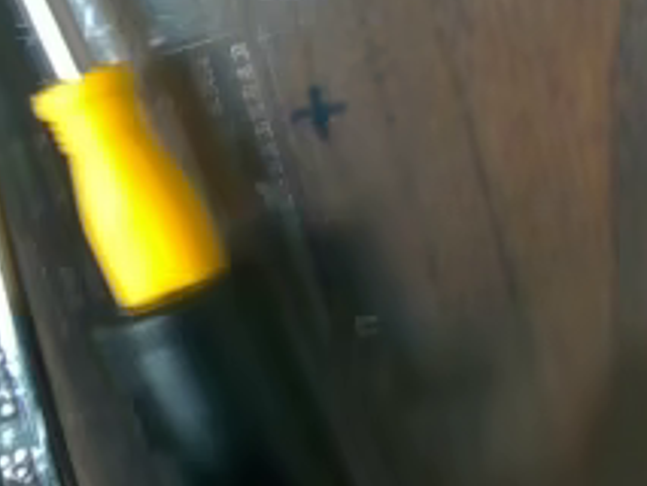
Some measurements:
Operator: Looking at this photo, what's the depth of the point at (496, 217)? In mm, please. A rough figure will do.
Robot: 114 mm
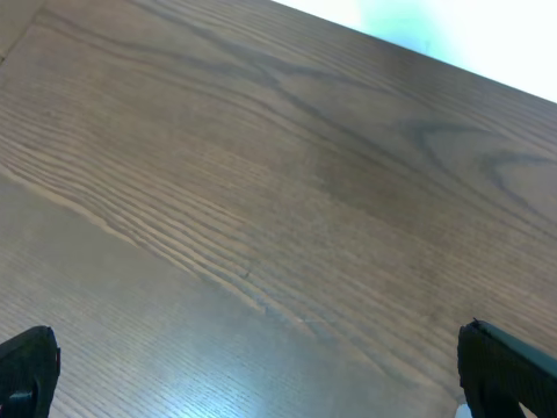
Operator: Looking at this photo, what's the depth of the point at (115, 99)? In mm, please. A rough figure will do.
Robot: 464 mm
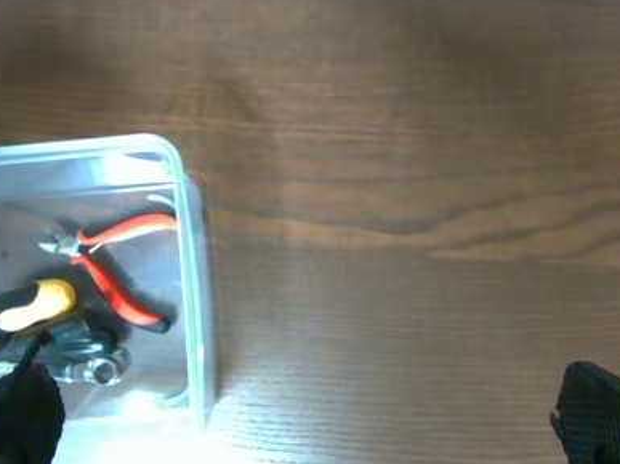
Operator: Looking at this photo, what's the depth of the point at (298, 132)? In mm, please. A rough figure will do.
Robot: 371 mm
